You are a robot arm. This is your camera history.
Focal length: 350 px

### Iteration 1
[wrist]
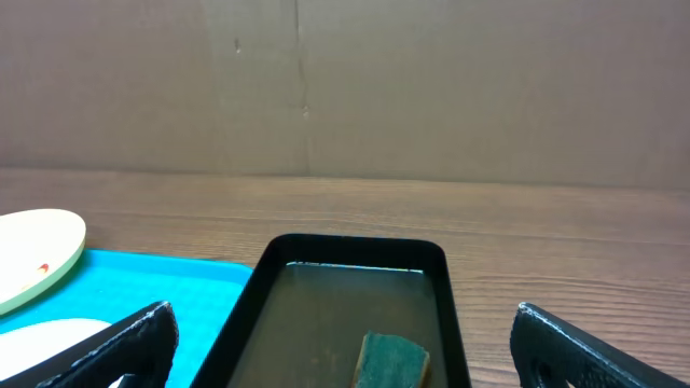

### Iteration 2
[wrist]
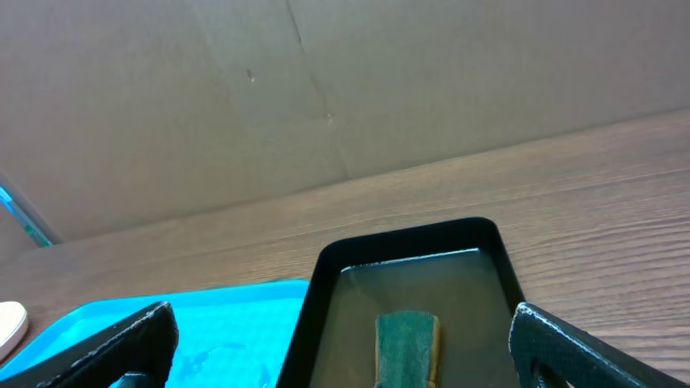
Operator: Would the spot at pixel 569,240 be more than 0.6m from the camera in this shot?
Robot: No.
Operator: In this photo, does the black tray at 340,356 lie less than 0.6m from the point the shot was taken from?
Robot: Yes.
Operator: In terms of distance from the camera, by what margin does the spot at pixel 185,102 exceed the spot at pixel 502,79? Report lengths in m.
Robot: 0.091
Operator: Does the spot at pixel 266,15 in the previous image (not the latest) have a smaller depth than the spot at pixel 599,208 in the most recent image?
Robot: No.
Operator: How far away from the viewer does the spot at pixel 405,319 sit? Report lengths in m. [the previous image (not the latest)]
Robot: 0.325
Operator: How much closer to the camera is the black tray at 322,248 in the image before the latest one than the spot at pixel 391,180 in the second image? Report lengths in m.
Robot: 0.202
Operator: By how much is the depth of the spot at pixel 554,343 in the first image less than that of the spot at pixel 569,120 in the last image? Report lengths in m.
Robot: 0.473
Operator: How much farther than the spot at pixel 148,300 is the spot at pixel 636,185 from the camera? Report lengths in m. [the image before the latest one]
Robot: 0.210
